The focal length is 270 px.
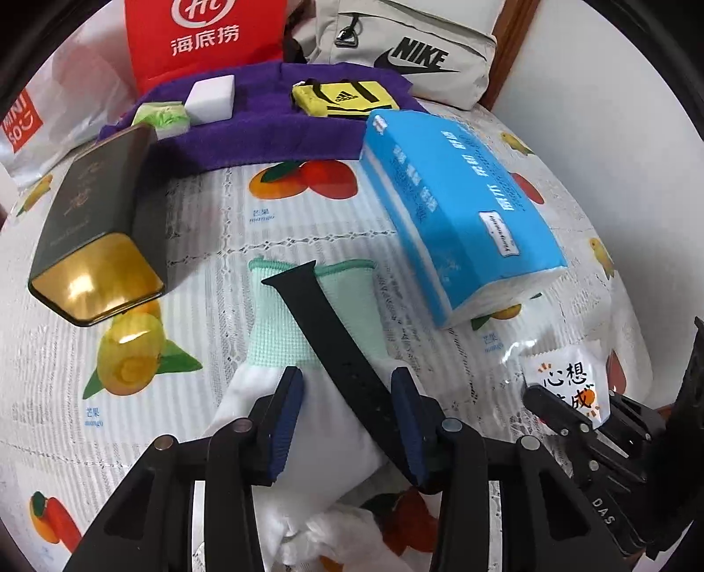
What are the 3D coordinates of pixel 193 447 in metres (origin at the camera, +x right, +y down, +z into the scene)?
(-0.048, 0.044, 0.065)

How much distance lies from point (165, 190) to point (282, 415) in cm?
18.4

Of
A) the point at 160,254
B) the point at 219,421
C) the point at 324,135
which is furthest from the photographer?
the point at 324,135

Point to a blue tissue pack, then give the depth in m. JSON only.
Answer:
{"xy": [453, 207], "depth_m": 0.121}

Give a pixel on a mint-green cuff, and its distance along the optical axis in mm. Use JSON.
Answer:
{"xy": [282, 326], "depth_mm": 134}

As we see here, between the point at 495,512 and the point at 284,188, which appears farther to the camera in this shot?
the point at 284,188

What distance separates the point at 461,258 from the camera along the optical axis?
0.384ft

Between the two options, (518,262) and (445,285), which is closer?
(518,262)

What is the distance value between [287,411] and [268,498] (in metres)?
0.052

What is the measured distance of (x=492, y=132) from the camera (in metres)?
0.327

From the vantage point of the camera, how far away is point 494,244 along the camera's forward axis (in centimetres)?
11.3

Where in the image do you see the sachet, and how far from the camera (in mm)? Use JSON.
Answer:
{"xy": [568, 387], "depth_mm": 120}

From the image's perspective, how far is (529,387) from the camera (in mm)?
137

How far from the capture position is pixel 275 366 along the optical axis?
0.410 feet

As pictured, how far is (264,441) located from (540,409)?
15.6 centimetres

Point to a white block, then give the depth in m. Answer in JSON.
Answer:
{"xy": [211, 99], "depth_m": 0.186}

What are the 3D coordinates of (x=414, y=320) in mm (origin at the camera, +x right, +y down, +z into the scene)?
(38, 9, 153)

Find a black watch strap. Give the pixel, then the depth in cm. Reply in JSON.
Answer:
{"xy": [335, 335], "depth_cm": 13.0}

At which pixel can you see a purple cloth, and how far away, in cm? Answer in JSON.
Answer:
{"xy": [273, 128], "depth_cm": 16.9}

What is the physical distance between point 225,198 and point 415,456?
19.4 cm

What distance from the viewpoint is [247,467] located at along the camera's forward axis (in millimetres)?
60

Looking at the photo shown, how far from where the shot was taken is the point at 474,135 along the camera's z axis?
16.6cm

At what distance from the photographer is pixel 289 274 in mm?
146
